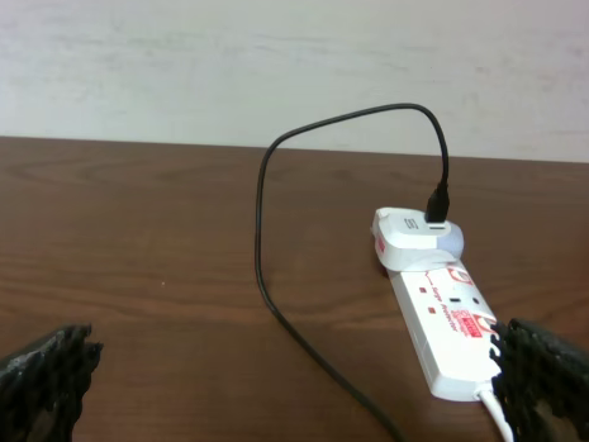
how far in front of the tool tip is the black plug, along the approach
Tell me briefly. Looks like 9.9 in.
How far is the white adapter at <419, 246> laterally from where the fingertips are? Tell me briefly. For the white adapter: 4.3 in right.
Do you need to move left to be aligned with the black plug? No
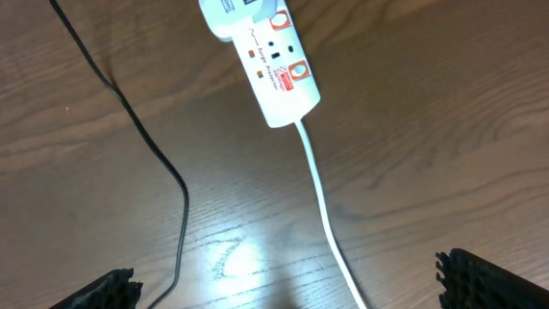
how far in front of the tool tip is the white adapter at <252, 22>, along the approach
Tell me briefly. Looks like 9.9 in.
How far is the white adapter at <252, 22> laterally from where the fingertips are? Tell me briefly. For the white adapter at <252, 22>: 0.9 in left.
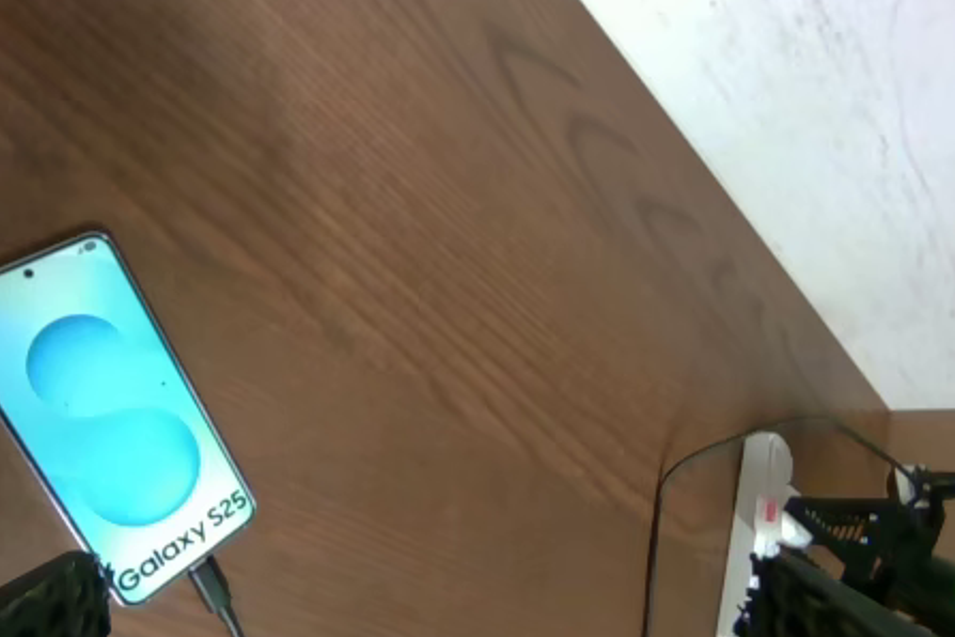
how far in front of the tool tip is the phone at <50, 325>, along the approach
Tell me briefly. Looks like 6.9 in.
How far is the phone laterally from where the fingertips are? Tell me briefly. For the phone: 5.7 in left.
